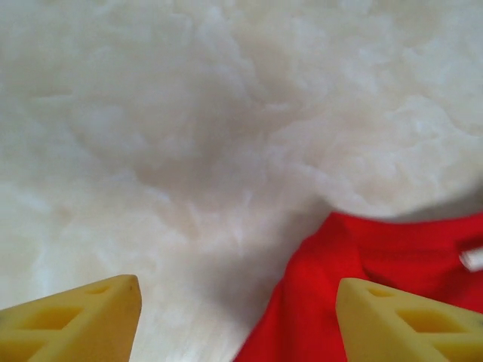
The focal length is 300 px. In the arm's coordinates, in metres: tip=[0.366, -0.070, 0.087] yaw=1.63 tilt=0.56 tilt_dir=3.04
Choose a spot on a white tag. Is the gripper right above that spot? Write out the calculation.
White tag: pixel (472, 258)
Going straight down, the gripper lands at: (225, 257)
Error right in the image ≈ 0.131 m
Error up in the image ≈ 0.000 m
Image right, in the arm's axes = (cos(yaw), sin(yaw)) = (cos(1.63), sin(1.63)) = (-0.059, 0.998)
Image up, in the arm's axes = (-sin(yaw), cos(yaw)) = (-0.998, -0.059)
Move = error right · image right + error up · image up = 0.131 · (-0.059, 0.998) + 0.000 · (-0.998, -0.059) = (-0.008, 0.131) m
Target = tip + move = (0.366, -0.070) + (-0.008, 0.131) = (0.358, 0.061) m
Distance to move = √((-0.008)² + 0.131²) = 0.131 m
Lined up (within 0.02 m)? 0.131 ≥ 0.02, so no
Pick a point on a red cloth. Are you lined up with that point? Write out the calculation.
Red cloth: pixel (413, 258)
Going straight down, the gripper lands at: (225, 257)
Error right in the image ≈ 0.100 m
Error up in the image ≈ 0.000 m
Image right, in the arm's axes = (cos(yaw), sin(yaw)) = (cos(1.63), sin(1.63)) = (-0.059, 0.998)
Image up, in the arm's axes = (-sin(yaw), cos(yaw)) = (-0.998, -0.059)
Move = error right · image right + error up · image up = 0.100 · (-0.059, 0.998) + 0.000 · (-0.998, -0.059) = (-0.006, 0.100) m
Target = tip + move = (0.366, -0.070) + (-0.006, 0.100) = (0.360, 0.030) m
Distance to move = √((-0.006)² + 0.100²) = 0.100 m
Lined up (within 0.02 m)? 0.100 ≥ 0.02, so no
